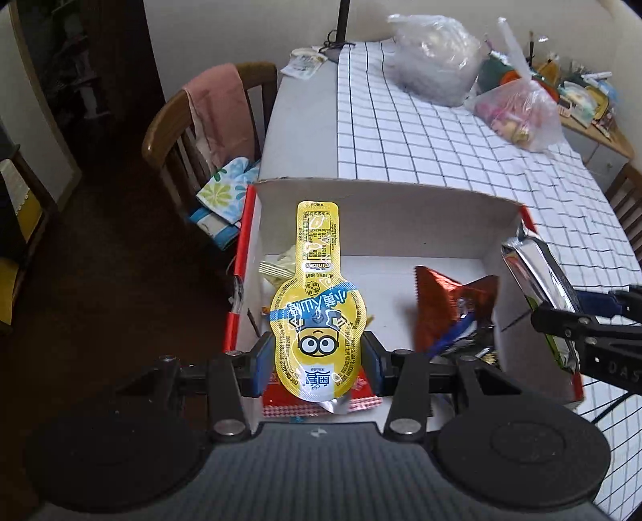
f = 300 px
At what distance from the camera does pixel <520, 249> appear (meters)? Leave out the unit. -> 0.177
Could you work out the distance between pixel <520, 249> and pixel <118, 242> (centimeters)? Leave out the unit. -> 150.9
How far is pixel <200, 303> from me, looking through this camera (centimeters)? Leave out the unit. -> 106.9
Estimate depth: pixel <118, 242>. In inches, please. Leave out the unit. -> 47.6
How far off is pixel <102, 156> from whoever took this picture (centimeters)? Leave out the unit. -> 158.6
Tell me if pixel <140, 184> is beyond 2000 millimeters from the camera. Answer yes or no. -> no
